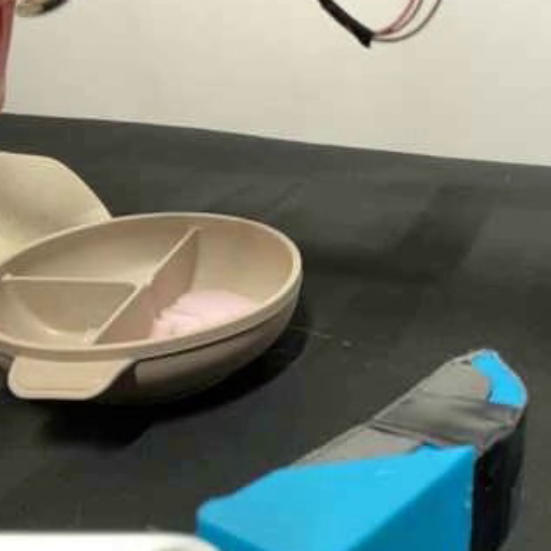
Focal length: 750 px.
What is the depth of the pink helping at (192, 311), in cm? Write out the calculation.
Physical span ≈ 5.2 cm
Opposite edges: (154, 323), (243, 297)
Apparent span = √((243 − 154)² + (323 − 297)²) = 93 px
Distance = focal length × physical span / apparent span = 750 × 5.2 / 93 = 41.9 cm
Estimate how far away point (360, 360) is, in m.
0.397
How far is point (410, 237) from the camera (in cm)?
52.4
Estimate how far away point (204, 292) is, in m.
0.424
